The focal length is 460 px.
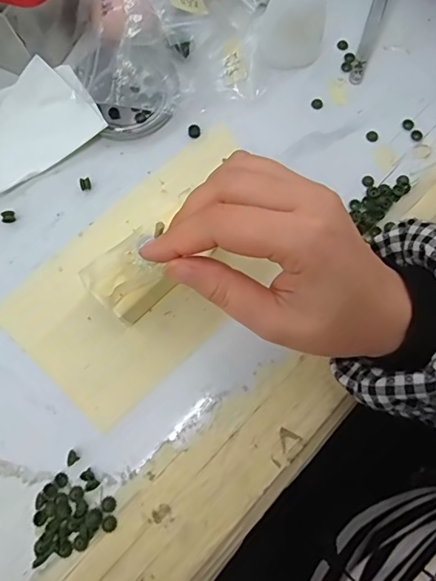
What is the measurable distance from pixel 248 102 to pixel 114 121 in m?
0.099

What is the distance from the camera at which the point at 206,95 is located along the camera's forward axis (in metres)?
0.323

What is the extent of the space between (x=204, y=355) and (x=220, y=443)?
51 mm

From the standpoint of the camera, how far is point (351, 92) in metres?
0.326

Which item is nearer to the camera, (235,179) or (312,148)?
(235,179)

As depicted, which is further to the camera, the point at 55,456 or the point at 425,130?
the point at 425,130

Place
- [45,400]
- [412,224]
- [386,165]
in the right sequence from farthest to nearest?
1. [386,165]
2. [45,400]
3. [412,224]

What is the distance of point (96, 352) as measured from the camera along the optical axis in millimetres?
293

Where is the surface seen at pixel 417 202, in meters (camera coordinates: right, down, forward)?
(0.135, -0.060, 0.302)

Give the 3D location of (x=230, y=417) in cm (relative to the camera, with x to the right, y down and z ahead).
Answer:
(0.8, 7.4, 28.2)

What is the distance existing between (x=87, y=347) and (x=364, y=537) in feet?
0.780

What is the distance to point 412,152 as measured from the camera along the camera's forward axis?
0.315 metres

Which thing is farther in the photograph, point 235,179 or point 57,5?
point 57,5

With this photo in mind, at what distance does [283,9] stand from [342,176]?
118 millimetres

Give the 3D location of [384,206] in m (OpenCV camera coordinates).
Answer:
(0.113, -0.058, 0.303)

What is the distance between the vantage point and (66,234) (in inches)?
12.17

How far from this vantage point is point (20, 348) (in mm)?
294

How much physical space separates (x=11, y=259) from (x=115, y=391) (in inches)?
4.44

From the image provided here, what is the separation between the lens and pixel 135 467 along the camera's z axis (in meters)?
0.279

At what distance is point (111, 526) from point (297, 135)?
0.271m

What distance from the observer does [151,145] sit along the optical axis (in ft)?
1.044

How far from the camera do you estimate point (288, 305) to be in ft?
0.686

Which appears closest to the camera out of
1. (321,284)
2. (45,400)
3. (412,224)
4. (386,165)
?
(321,284)
